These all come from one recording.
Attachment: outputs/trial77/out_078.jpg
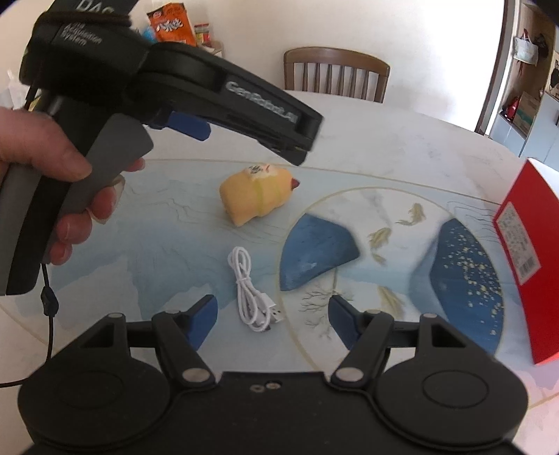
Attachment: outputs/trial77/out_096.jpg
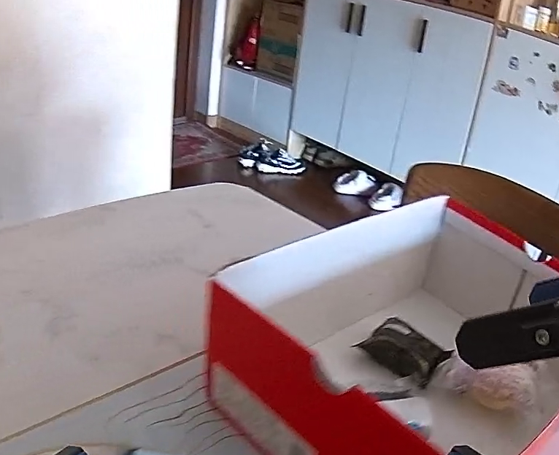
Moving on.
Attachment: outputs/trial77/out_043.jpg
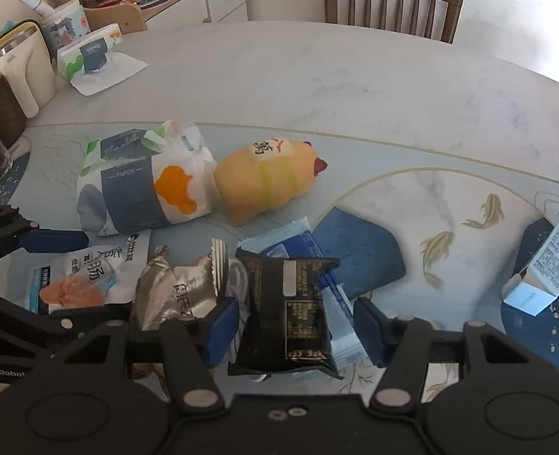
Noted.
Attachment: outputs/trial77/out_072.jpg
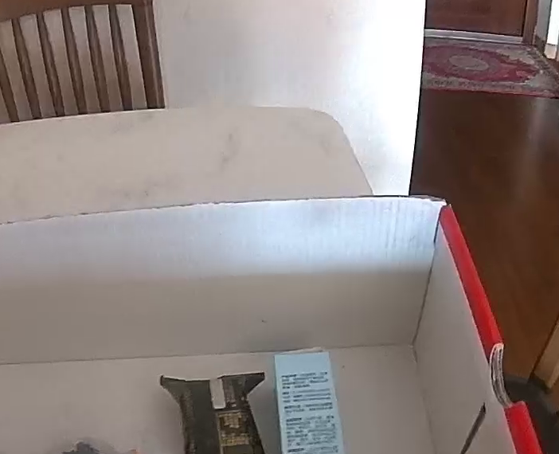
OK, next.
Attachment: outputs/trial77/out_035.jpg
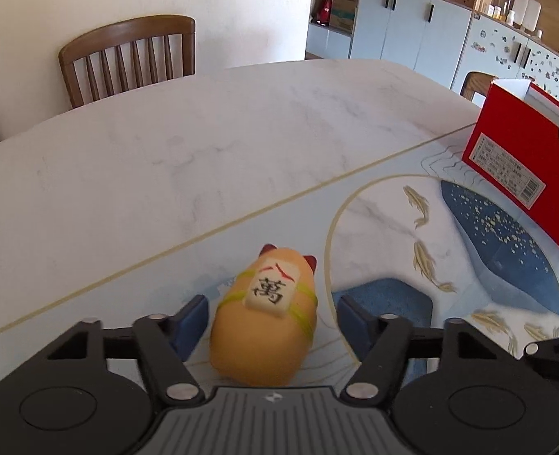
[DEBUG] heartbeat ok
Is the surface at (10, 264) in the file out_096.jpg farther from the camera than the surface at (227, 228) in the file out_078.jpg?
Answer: yes
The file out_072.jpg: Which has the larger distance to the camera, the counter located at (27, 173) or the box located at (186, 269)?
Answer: the counter
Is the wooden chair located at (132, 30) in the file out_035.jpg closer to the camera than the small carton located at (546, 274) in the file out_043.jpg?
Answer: no
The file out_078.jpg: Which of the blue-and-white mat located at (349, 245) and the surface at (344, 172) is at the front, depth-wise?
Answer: the blue-and-white mat located at (349, 245)
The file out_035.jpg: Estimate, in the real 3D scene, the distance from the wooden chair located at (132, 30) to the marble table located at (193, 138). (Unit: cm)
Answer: 78.0 centimetres
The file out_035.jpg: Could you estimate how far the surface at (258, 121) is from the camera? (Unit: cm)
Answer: 33.1 centimetres
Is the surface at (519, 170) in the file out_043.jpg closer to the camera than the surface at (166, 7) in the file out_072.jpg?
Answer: yes
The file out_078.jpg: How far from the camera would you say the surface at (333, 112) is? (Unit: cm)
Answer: 44.6 centimetres
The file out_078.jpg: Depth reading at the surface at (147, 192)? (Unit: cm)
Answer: 30.4 centimetres
